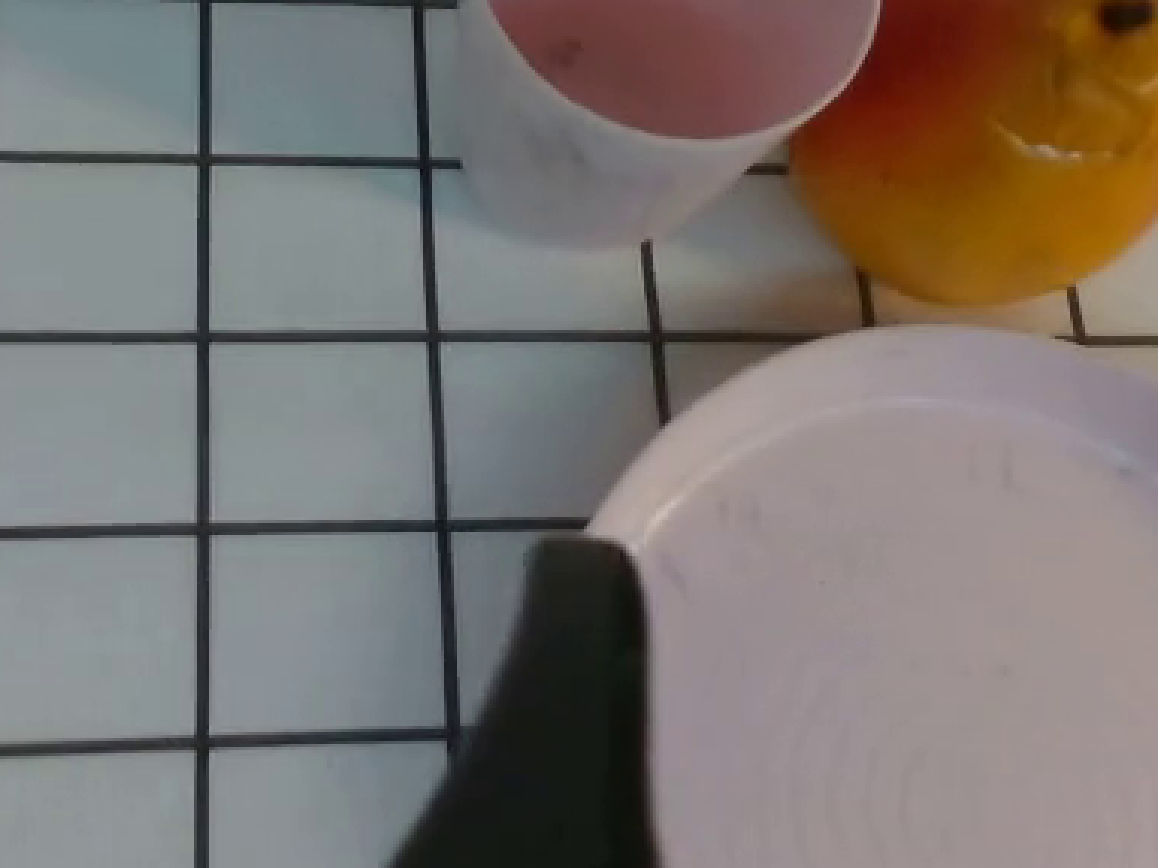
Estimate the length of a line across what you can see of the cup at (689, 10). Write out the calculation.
True size ≈ 8.1 cm
Edge pixels: (461, 10), (878, 10)
Size in pixels = 878 - 461 = 417 px
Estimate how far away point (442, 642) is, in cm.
37.7
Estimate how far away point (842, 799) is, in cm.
37.2
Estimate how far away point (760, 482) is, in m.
0.396
